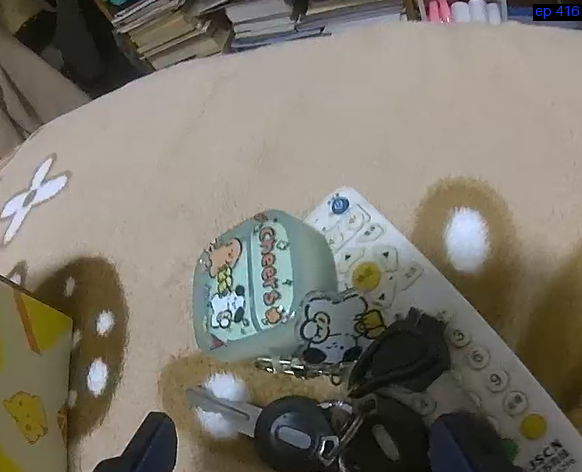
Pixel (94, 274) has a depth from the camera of 22.5 cm.
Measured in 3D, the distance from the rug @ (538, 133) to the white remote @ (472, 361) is 12.4 cm.
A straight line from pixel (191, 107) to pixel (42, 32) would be 96.2 cm long.
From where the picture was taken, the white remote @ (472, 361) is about 11.3 cm away.
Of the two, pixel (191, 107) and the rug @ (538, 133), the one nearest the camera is the rug @ (538, 133).
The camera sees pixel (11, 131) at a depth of 92.0 cm.
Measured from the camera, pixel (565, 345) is 11.9 cm away.
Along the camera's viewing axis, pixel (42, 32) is 87.3 cm out.
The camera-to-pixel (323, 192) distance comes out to 19.5 cm.
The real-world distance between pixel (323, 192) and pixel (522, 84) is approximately 12.9 cm.
